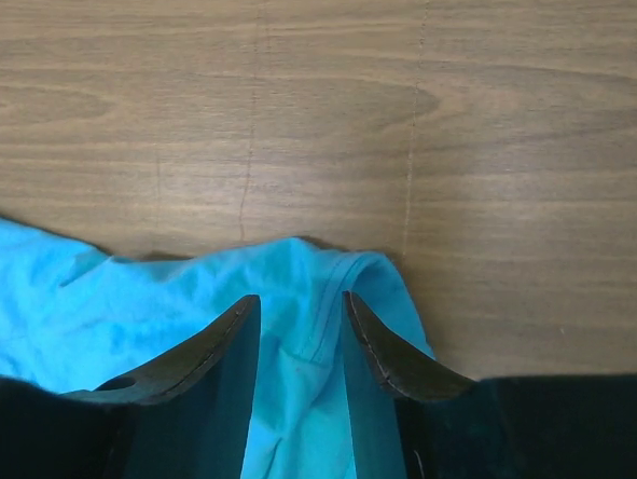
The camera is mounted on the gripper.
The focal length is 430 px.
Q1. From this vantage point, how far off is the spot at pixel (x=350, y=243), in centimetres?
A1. 18.3 cm.

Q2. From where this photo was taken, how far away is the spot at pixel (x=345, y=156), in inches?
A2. 7.0 in.

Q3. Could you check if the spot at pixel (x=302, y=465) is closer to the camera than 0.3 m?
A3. Yes.

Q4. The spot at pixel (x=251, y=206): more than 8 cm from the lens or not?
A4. Yes.

